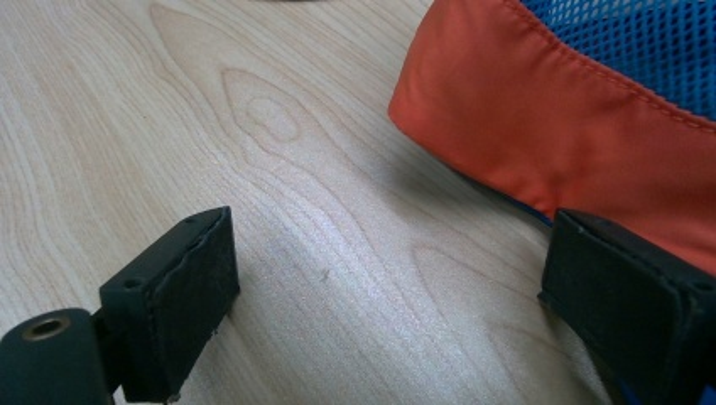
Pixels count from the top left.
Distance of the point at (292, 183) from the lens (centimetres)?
It's about 11.5 centimetres away.
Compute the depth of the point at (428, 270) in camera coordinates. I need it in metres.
It's 0.101 metres away.
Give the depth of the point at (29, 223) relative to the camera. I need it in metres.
That's 0.109 metres.
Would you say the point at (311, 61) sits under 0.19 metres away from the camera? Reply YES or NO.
YES
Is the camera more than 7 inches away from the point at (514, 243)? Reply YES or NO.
NO
